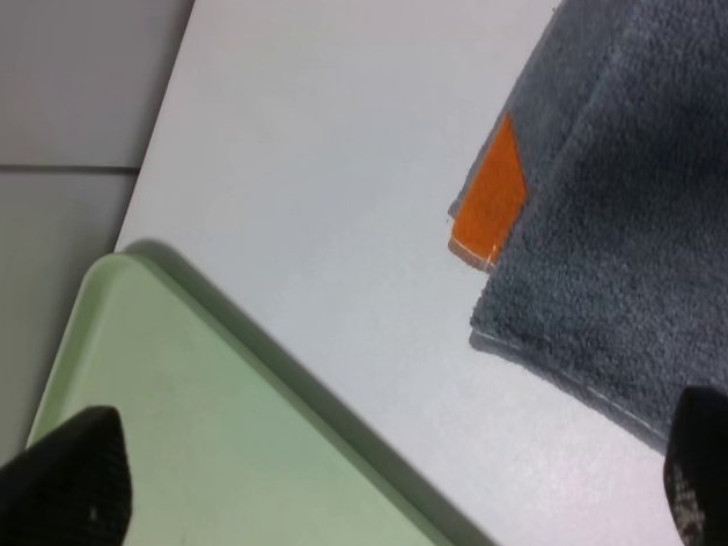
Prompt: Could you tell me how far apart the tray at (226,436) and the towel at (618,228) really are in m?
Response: 0.206 m

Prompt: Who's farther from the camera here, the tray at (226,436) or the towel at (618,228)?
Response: the tray

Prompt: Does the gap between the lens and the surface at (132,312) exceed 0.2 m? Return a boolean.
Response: true

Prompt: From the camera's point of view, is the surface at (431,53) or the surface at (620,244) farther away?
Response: the surface at (431,53)

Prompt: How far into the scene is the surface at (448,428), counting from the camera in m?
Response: 0.270 m

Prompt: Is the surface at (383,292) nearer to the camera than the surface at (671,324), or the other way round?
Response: the surface at (671,324)

